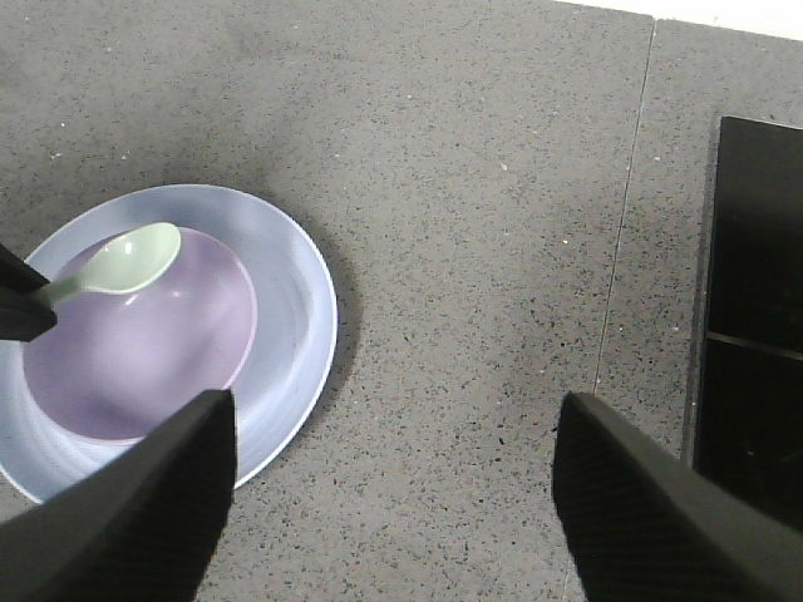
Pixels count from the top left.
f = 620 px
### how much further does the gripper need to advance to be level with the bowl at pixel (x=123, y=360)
Approximately 25.2 cm

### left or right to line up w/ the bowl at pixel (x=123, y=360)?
Left

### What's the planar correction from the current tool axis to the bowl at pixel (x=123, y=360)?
Left by 17.4 cm and down by 12.0 cm

